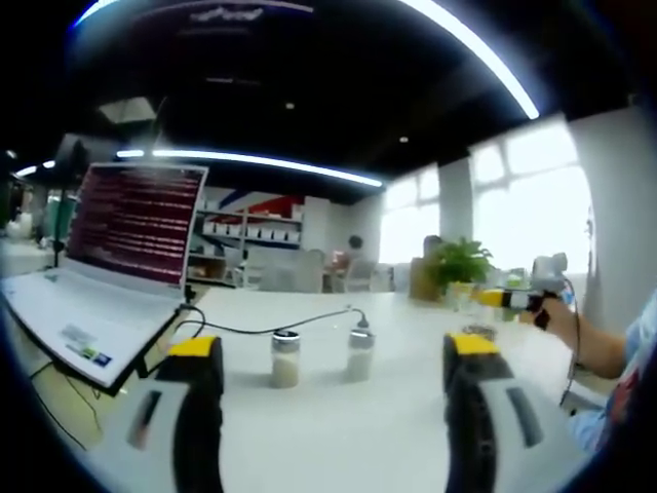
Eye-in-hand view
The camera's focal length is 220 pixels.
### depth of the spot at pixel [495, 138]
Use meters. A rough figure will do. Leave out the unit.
2.0

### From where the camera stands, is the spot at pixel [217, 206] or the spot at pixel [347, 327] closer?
spot at pixel [347, 327]

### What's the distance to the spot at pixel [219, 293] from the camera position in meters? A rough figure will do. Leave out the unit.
0.9

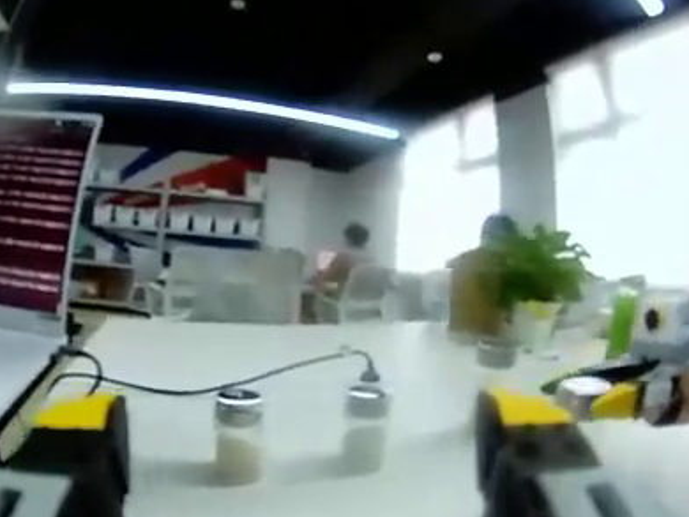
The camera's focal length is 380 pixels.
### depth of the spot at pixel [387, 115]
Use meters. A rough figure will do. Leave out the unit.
4.1

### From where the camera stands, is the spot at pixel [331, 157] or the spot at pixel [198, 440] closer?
spot at pixel [198, 440]

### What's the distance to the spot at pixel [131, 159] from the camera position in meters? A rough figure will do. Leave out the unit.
4.4

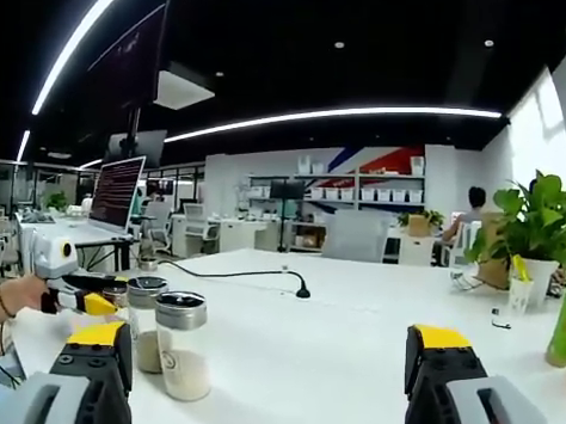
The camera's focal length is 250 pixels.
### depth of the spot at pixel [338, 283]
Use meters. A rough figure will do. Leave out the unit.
0.8

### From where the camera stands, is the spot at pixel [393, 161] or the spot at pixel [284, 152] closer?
spot at pixel [393, 161]

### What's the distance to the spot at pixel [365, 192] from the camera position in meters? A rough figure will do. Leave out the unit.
4.9

